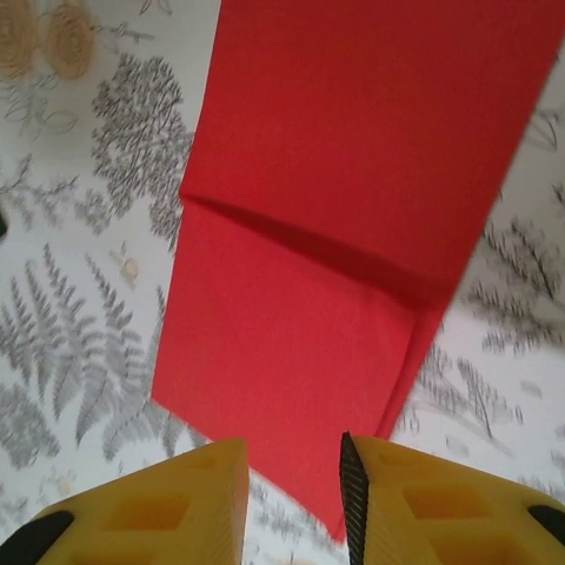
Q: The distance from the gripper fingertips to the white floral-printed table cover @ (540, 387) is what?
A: 66 millimeters
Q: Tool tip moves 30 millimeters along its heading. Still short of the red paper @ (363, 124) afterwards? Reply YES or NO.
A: YES
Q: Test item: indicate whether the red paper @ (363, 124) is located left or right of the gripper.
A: right
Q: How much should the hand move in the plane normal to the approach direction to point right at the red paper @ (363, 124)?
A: right by 19 millimeters; up by 58 millimeters
